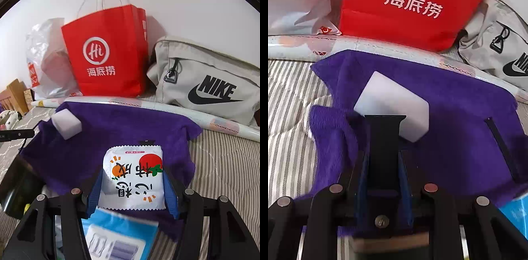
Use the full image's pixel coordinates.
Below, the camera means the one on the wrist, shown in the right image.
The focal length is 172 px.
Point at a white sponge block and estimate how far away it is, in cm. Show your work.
Location: (393, 105)
Edges: (363, 89), (428, 126)
Apparent size = √((428 - 363)² + (126 - 89)²) = 75 px
Actual size ≈ 8.3 cm
Distance from the camera = focal length × actual size / apparent size = 172 × 8.3 / 75 = 19.0 cm
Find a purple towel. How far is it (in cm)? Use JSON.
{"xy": [455, 113], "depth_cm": 25.8}
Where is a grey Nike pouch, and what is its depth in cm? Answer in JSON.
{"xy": [505, 48], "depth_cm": 28.2}
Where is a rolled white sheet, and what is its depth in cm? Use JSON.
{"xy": [340, 45], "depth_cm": 21.6}
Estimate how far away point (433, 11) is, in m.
0.243
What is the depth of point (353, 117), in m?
0.173
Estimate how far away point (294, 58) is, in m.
0.214
